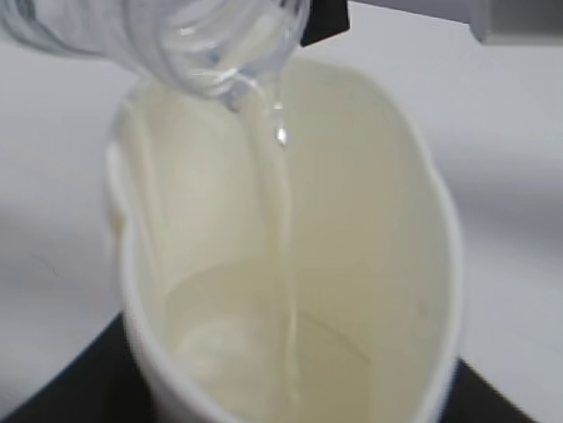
Q1. i need the depth for the point at x=522, y=383
Measure in centimetres. Just the number.
A1. 31.6

Q2. i need the depth for the point at x=383, y=25
Measure in centimetres. Just the number.
A2. 59.2

Q3. i need the depth for the point at x=473, y=169
Measure in centimetres. Just the number.
A3. 43.7

